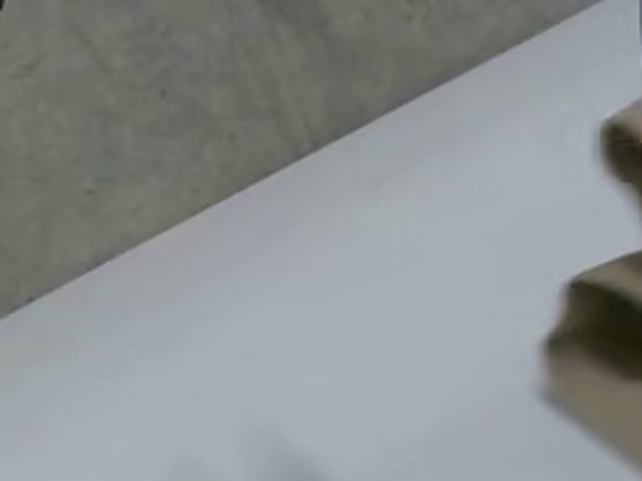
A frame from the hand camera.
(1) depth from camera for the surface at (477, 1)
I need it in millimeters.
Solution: approximately 748mm
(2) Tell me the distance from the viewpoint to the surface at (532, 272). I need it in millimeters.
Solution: approximately 374mm
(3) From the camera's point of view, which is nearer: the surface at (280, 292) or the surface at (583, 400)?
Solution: the surface at (583, 400)
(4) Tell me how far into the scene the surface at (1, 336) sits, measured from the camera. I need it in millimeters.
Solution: approximately 621mm
